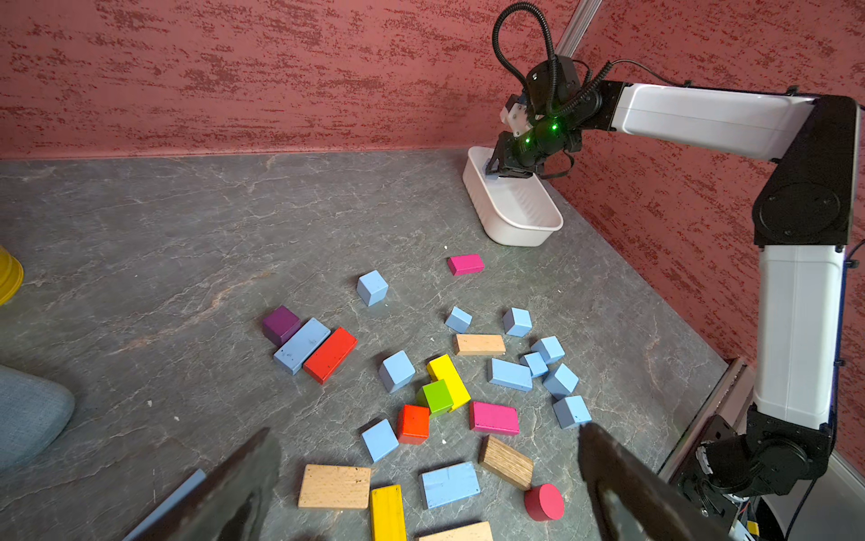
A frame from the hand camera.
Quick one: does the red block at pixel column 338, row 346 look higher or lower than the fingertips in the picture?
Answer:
higher
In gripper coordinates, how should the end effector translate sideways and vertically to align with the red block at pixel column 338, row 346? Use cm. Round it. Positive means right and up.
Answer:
(-11, -16)
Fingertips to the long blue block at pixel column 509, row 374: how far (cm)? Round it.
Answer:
35
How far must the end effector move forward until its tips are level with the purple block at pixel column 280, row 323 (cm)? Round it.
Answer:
22
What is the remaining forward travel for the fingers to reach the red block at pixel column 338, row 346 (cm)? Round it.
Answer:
22
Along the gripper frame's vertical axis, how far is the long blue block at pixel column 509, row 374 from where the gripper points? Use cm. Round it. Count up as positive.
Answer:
-22
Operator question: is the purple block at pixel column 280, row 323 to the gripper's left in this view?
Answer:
yes
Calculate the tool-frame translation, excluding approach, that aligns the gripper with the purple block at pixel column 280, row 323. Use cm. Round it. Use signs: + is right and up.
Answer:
(-17, -12)
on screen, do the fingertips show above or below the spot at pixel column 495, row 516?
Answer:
above
